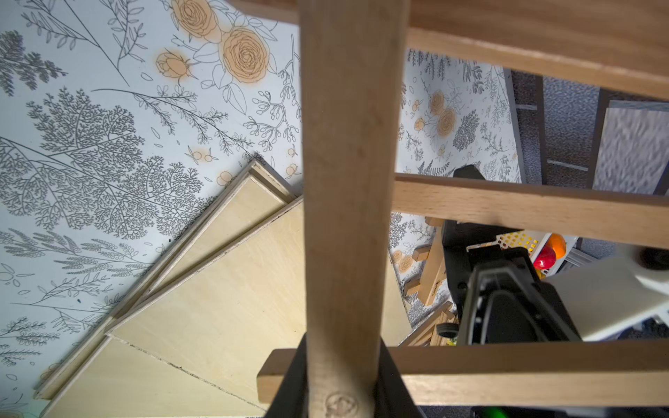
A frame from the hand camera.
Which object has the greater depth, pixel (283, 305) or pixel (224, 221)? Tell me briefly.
pixel (283, 305)

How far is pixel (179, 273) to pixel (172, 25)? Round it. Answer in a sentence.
I get 8 in.

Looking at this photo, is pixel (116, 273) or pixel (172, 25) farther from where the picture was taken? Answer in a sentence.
That's pixel (116, 273).

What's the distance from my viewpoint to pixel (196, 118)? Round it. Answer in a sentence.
It's roughly 8 in from the lens.

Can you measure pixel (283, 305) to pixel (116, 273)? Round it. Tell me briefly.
~7 in

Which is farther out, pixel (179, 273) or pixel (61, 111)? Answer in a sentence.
Pixel (179, 273) is further.

